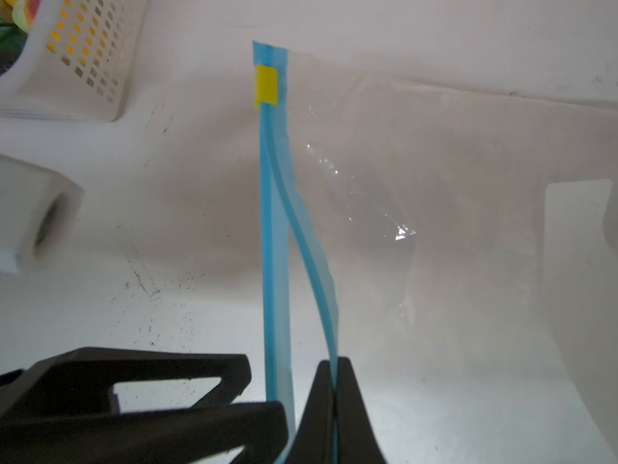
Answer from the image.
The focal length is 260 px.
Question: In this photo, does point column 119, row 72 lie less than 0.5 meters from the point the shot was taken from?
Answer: yes

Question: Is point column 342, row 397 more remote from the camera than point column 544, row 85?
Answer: no

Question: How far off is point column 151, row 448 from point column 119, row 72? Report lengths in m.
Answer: ~0.365 meters

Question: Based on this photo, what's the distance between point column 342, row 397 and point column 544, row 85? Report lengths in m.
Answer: ~0.322 meters

